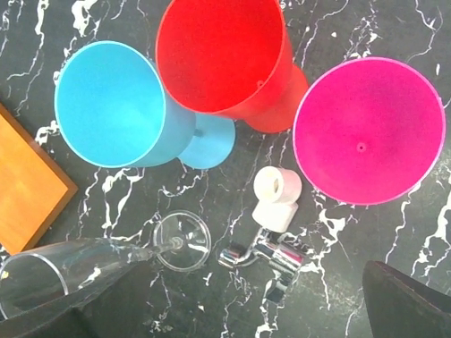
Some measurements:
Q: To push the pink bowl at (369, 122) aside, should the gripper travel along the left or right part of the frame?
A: right
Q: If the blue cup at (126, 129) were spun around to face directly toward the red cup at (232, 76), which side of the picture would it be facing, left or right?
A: right
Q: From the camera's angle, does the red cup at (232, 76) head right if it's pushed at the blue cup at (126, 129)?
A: no
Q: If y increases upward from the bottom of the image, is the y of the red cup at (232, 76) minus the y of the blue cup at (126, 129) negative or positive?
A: positive
